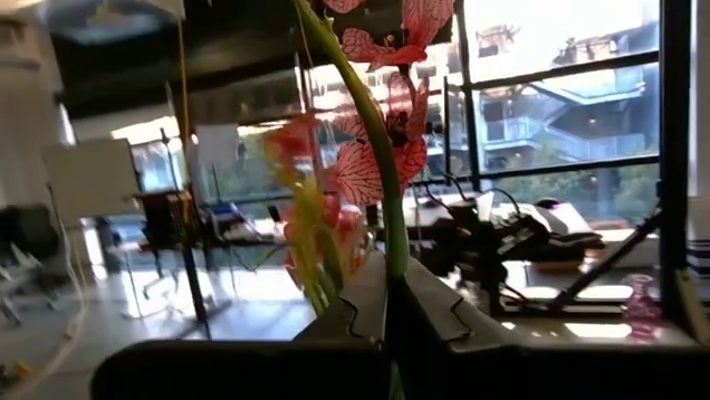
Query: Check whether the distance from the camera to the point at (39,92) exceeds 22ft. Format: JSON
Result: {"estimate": false}
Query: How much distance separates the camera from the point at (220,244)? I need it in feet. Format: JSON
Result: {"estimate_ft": 7.7}
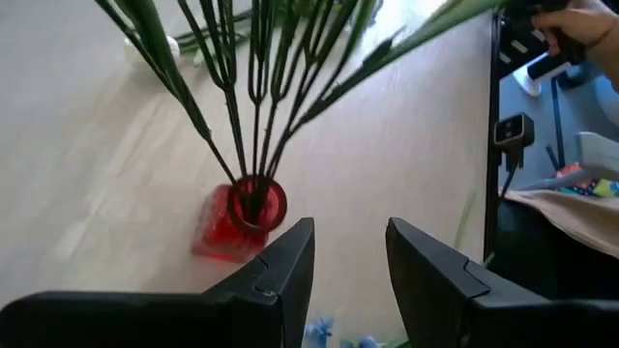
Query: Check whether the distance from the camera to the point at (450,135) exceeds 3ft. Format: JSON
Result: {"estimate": false}
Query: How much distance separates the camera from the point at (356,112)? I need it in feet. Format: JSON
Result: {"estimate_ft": 1.3}
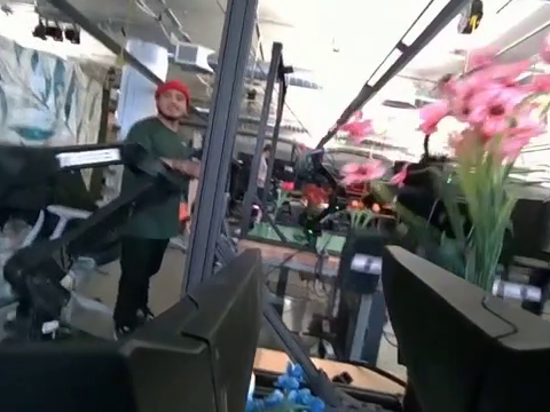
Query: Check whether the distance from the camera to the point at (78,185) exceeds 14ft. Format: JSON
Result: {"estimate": false}
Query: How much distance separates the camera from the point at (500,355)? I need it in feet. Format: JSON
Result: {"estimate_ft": 0.2}
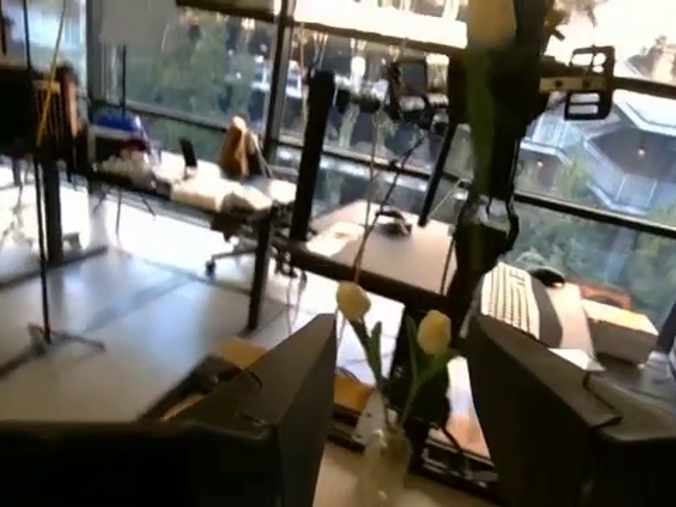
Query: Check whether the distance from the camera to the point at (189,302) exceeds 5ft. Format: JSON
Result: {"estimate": true}
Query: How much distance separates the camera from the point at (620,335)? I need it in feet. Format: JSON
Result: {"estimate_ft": 9.4}
